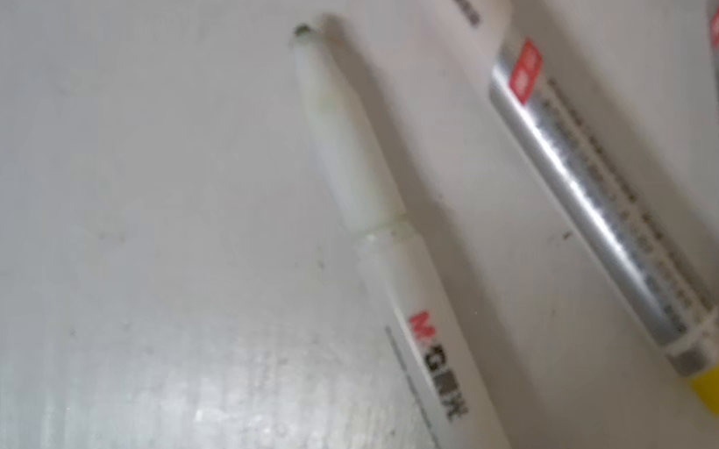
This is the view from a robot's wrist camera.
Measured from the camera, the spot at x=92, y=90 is 10.1 cm away.
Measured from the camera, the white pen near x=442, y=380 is 8.5 cm away.
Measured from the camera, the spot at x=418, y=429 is 9.1 cm away.
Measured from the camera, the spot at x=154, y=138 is 9.9 cm away.
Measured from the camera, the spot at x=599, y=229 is 7.5 cm away.
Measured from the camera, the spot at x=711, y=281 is 7.6 cm away.
